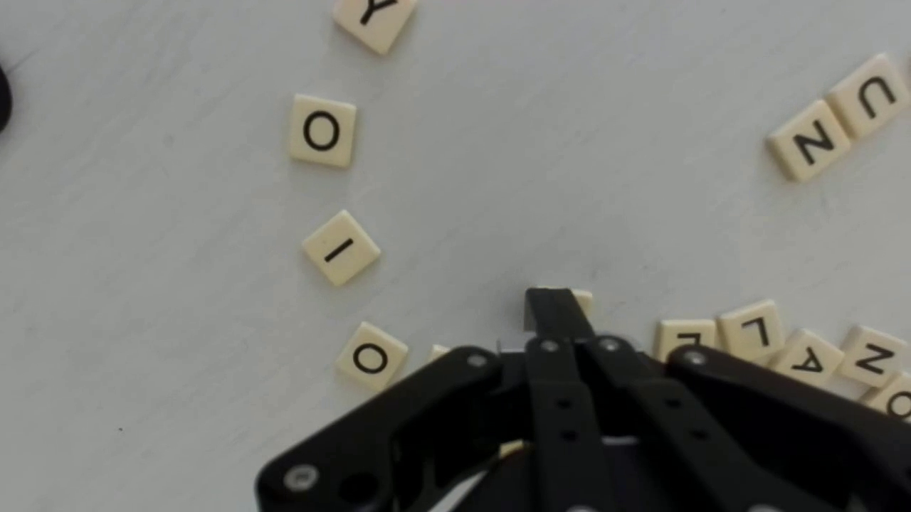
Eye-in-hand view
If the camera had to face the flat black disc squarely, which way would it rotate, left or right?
left

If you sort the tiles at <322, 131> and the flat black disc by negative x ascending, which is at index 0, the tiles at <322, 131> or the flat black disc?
the tiles

